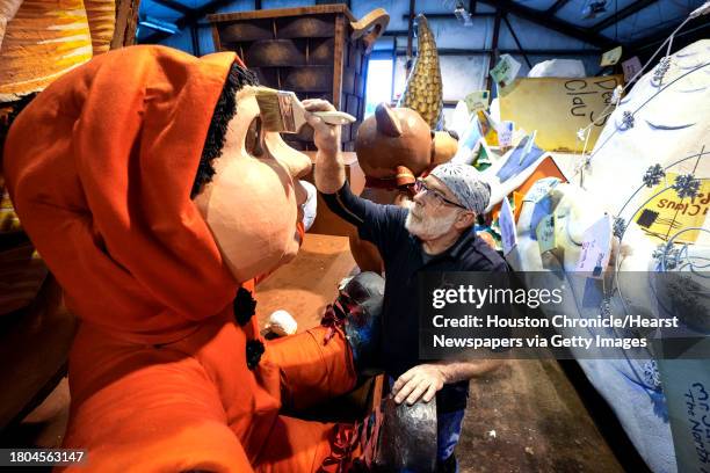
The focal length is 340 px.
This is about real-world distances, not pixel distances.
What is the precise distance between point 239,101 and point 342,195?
59 cm

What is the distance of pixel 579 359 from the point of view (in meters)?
1.29

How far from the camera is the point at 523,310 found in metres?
1.01

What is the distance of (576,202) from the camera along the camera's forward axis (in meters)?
1.22

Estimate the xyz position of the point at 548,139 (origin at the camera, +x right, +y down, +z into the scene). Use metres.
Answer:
(1.34, -0.67, 2.38)

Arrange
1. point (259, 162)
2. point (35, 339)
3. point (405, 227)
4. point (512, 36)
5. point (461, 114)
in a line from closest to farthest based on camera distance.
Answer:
1. point (259, 162)
2. point (35, 339)
3. point (405, 227)
4. point (461, 114)
5. point (512, 36)

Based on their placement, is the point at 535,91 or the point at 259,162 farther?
the point at 535,91

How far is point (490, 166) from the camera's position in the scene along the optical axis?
7.02 feet

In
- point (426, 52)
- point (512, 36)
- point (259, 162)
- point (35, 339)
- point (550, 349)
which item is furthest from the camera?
point (512, 36)

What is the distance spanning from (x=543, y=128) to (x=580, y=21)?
4923 mm

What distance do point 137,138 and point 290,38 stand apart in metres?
2.15

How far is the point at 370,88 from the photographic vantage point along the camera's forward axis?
688cm

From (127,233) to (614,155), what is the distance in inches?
61.7

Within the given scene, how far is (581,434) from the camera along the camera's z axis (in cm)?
127

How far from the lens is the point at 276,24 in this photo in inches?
87.4

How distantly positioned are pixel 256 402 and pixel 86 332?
32 centimetres

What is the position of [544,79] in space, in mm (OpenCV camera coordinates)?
(1466, -1215, 2650)

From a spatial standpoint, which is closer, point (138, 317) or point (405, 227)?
point (138, 317)

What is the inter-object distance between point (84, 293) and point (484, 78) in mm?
7457

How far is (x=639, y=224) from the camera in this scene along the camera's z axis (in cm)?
103

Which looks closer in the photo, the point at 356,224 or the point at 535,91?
the point at 356,224

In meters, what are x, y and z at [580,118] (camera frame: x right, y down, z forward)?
(1.58, -0.83, 2.41)

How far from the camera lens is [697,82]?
1.15 metres
